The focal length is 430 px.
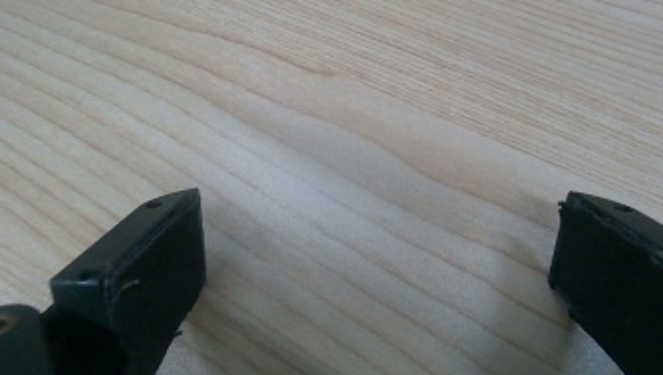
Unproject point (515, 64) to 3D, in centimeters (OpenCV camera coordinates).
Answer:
(5.7, -3.8, 13.4)

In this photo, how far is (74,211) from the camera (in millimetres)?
112

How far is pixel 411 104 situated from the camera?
0.127 meters

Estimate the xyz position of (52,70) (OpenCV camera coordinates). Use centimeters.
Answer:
(-8.6, -3.6, 13.4)

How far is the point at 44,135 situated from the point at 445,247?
11.5 centimetres

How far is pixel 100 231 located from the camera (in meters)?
0.110

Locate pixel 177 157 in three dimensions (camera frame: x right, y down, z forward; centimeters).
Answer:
(-4.2, -0.8, 11.9)

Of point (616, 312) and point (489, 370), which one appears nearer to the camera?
point (616, 312)

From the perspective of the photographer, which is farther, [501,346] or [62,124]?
[62,124]

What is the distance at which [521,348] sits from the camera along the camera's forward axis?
96 mm

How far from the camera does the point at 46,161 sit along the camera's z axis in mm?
119

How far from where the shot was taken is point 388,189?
11.4cm

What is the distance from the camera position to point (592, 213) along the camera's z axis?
7.8 cm

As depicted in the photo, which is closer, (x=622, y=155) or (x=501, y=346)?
(x=501, y=346)

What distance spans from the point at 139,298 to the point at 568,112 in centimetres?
12.1

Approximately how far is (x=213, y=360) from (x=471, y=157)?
83 millimetres

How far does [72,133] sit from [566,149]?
5.49 inches

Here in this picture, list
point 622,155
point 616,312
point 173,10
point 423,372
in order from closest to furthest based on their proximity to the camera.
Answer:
point 616,312
point 423,372
point 622,155
point 173,10

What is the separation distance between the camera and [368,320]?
0.099 meters

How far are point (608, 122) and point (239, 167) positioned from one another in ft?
0.347

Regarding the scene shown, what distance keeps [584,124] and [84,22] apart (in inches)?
6.30

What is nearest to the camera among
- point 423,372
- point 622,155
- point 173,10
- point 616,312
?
point 616,312

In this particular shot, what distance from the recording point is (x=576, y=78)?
131 millimetres
